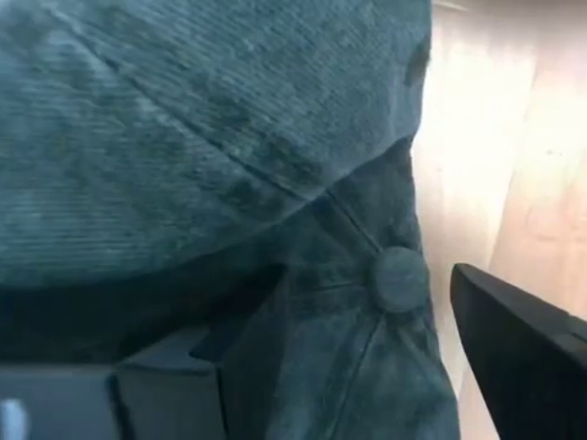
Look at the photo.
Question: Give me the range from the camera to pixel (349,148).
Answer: Roughly 8.6 centimetres.

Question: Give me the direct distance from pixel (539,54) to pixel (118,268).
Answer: 12.1 centimetres or so.

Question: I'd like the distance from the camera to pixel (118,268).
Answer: Its depth is about 8.0 centimetres.

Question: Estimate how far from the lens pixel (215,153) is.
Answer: Looks like 7.6 centimetres.

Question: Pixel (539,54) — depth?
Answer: I'd say 10.6 centimetres.

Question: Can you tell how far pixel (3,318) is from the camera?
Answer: The camera is 8.3 centimetres from pixel (3,318).

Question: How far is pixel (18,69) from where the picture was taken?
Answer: It's about 7.0 centimetres away.

